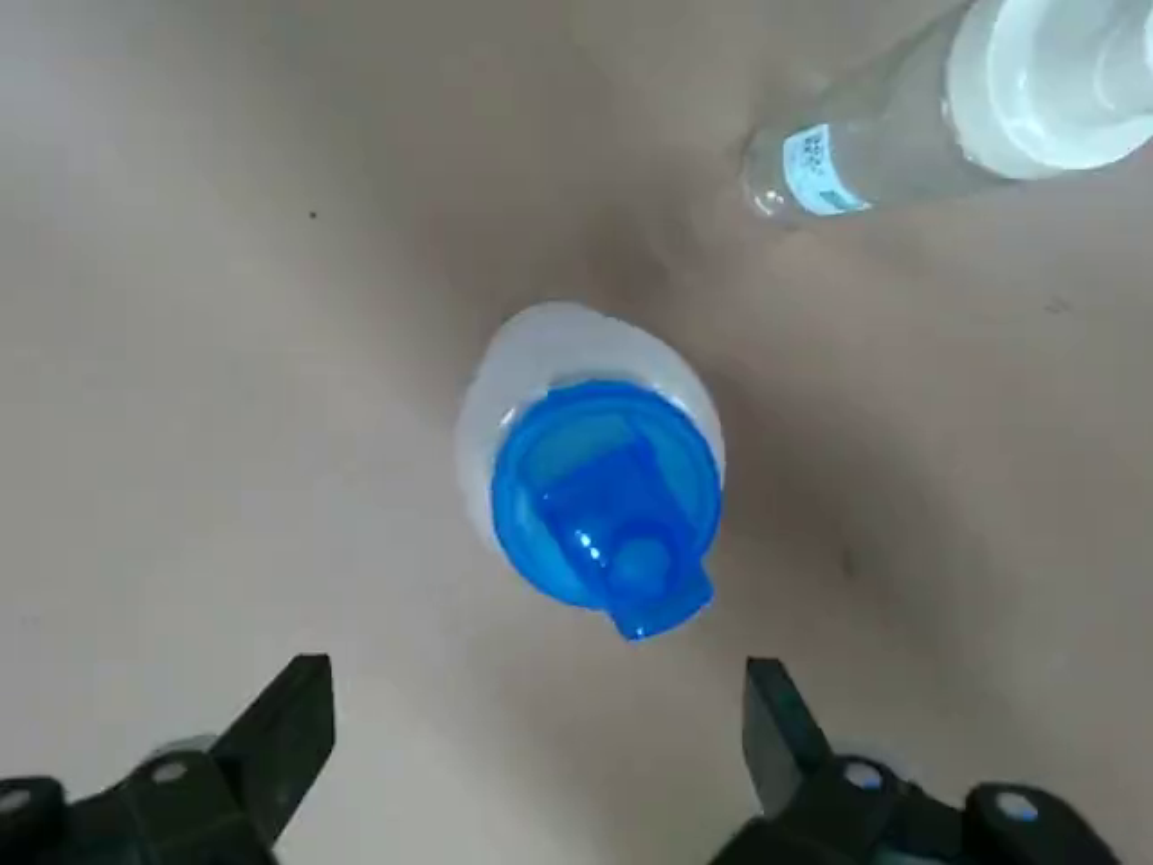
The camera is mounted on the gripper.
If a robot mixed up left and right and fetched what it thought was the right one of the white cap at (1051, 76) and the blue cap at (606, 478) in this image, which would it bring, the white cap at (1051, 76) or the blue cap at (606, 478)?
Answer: the blue cap
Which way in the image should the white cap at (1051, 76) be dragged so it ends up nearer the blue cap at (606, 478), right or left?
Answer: left
